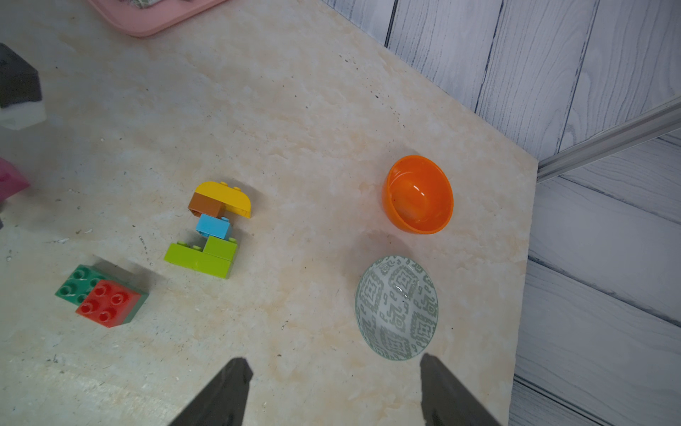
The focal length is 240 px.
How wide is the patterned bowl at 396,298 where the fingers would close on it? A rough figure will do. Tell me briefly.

Around 11 cm, I'd say.

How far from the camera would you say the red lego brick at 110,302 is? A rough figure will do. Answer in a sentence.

It's about 23 cm away.

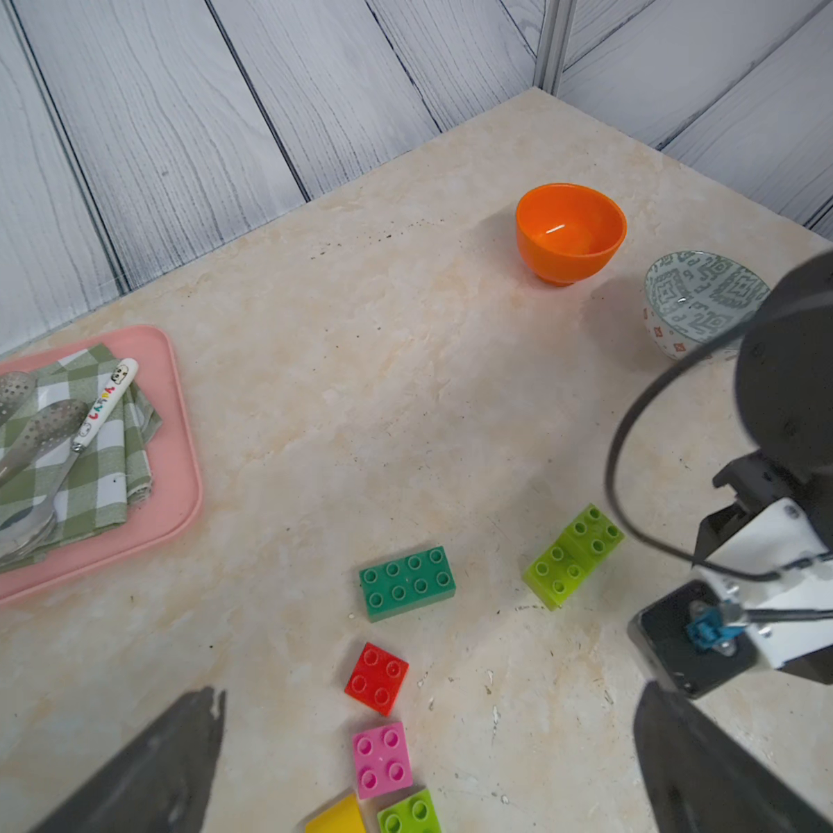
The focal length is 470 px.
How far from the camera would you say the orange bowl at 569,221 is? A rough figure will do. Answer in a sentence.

It's about 50 cm away.

